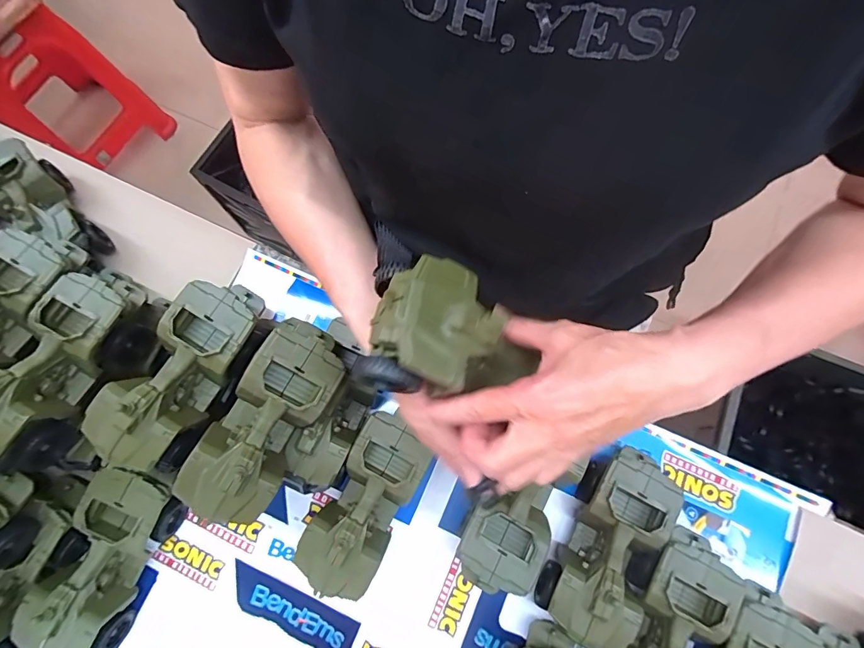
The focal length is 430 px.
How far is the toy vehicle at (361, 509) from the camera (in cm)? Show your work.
Edges: (402, 420), (315, 593)
Physical size ~ 20.3 cm
Apparent size = sqrt((402 - 315)**2 + (593 - 420)**2) = 194 px
Distance from the camera = focal length * physical size / apparent size = 430 * 20.3 / 194 = 45.0 cm
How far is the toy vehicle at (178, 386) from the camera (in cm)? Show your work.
Edges: (218, 286), (115, 467)
Physical size ~ 19.6 cm
Apparent size = sqrt((218 - 115)**2 + (467 - 286)**2) = 208 px
Distance from the camera = focal length * physical size / apparent size = 430 * 19.6 / 208 = 40.5 cm
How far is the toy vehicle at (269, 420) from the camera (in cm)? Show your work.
Edges: (324, 332), (202, 519)
Physical size ~ 20.9 cm
Apparent size = sqrt((324 - 202)**2 + (519 - 332)**2) = 223 px
Distance from the camera = focal length * physical size / apparent size = 430 * 20.9 / 223 = 40.3 cm
